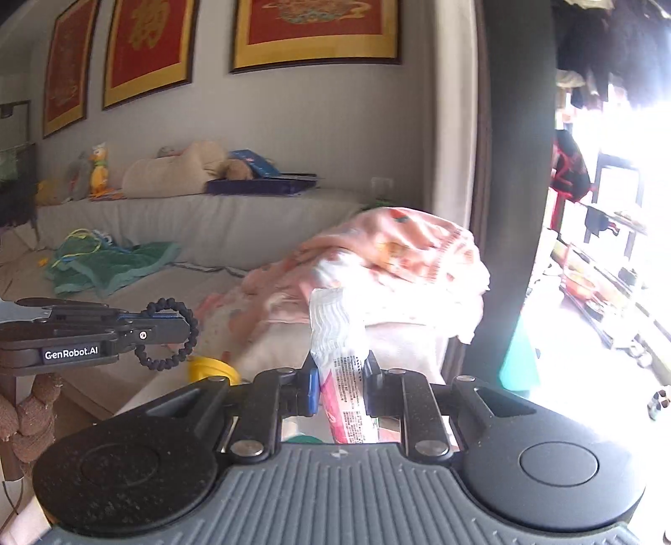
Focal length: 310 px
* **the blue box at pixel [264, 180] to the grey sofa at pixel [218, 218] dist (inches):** 8.9
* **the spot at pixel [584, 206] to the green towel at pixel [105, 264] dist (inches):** 114.3
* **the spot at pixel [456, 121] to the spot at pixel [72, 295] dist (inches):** 52.8
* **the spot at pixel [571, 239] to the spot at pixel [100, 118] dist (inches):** 133.8
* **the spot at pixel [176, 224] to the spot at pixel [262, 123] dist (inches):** 20.6
